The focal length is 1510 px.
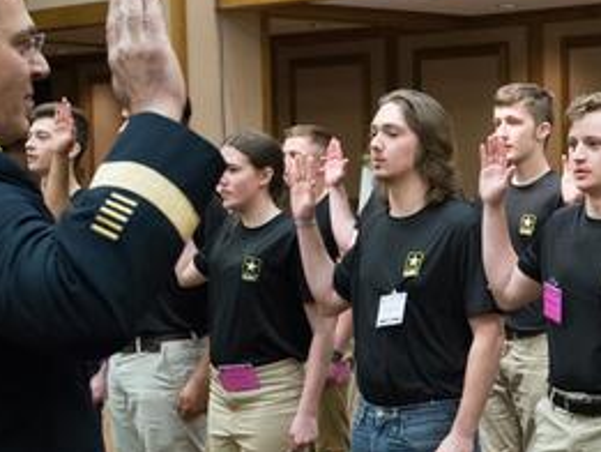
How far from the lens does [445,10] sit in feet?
33.4

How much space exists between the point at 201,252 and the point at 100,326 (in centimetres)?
285

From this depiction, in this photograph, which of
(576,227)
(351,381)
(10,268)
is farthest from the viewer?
(351,381)

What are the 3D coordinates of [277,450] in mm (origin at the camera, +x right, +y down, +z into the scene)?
(-61, 593, 4003)

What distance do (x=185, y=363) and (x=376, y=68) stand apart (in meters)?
7.34

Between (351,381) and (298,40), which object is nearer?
(351,381)

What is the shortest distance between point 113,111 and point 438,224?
1017 cm

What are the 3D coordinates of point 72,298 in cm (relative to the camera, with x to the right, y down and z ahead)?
(-22, 7, 148)

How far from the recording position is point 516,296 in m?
3.39

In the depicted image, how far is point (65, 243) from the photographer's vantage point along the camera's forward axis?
1508 mm

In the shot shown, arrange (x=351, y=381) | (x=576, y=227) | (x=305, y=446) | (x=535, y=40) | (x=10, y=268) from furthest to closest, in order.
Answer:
(x=535, y=40) → (x=351, y=381) → (x=305, y=446) → (x=576, y=227) → (x=10, y=268)

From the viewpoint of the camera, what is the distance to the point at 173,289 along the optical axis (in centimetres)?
442

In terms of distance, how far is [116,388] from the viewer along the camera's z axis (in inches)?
175

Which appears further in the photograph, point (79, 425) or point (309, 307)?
point (309, 307)

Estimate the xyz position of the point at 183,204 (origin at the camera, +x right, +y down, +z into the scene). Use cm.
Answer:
(-12, -2, 160)

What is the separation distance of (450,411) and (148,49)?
2002mm

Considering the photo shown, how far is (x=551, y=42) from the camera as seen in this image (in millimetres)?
10253

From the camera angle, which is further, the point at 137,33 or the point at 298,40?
the point at 298,40

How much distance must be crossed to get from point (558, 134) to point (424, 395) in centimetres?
661

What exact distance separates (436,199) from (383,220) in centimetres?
14

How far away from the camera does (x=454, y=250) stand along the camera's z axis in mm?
3462

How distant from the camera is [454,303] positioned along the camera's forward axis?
11.4 ft

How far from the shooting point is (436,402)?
3.46 m
